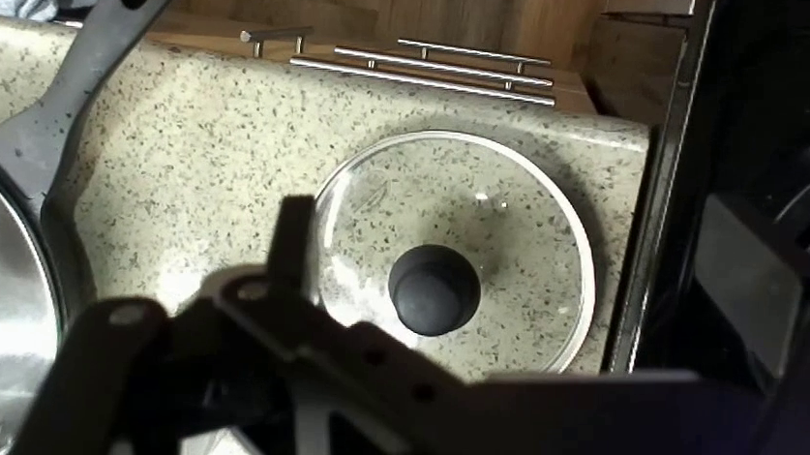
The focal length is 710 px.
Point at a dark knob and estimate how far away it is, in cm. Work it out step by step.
Position in the image: (435, 281)
Endpoints: (417, 247), (452, 330)
Span in the image = sqrt((452 - 417)**2 + (330 - 247)**2) = 90 px
True span ~ 5.3 cm
Depth = focal length * true span / span in the image = 710 * 5.3 / 90 = 41.8 cm
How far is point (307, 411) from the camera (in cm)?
9.5
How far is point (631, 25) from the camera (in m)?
0.66
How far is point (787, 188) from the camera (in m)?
0.36
